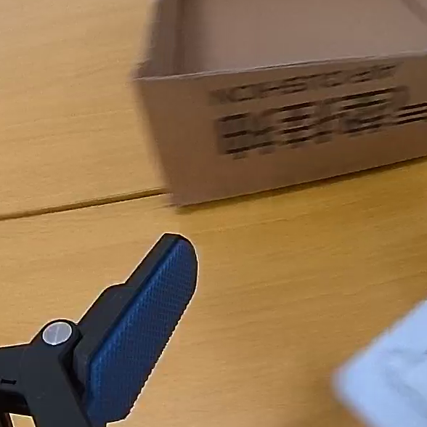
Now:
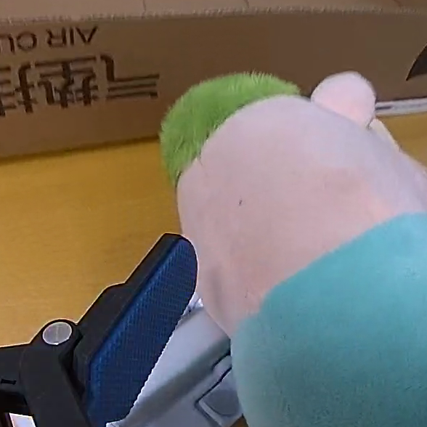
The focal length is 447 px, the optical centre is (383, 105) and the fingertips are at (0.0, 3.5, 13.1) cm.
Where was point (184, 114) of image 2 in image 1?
out of view
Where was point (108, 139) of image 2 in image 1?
[385, 162]
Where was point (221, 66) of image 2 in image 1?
out of view
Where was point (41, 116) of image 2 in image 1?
[335, 145]
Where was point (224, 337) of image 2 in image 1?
out of view
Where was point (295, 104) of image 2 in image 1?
out of view
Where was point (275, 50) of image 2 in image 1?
out of view
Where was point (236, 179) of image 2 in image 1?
out of view
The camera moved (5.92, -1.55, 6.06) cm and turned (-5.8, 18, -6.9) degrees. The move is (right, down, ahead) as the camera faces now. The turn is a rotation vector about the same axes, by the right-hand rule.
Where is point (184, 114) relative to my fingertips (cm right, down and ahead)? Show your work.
In image 1: out of view, so can't triangulate
Estimated depth ≈ 15.1 cm
Right of the camera ≈ -7.2 cm
Down from the camera ≈ 0.3 cm
Offset = (right, down, depth) - fingertips = (-7.2, 0.3, 15.1) - (0.0, 3.5, 13.1) = (-7.2, -3.2, 2.0) cm
Is that point where the fingertips would close? no
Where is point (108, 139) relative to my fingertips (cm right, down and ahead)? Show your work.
In image 1: (385, 162)
Lens distortion: too large to triangulate
Estimated depth ≈ 20.1 cm
Right of the camera ≈ -14.3 cm
Down from the camera ≈ 1.7 cm
Offset = (right, down, depth) - fingertips = (-14.3, 1.7, 20.1) - (0.0, 3.5, 13.1) = (-14.3, -1.8, 7.0) cm
Is that point where the fingertips would close? no
